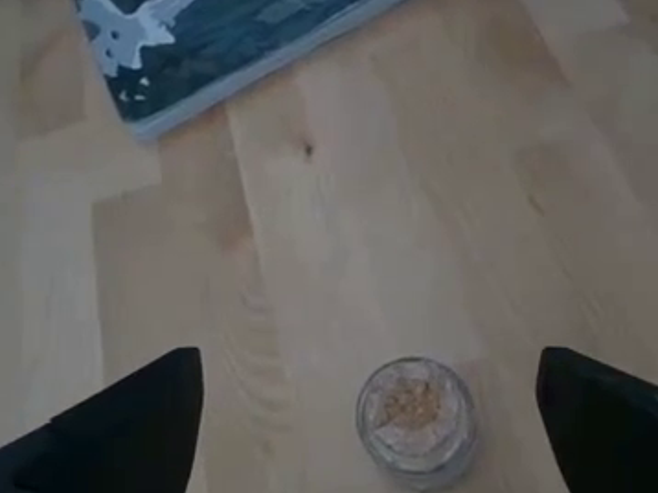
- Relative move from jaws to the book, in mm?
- 74mm to the left, 77mm up, 294mm forward
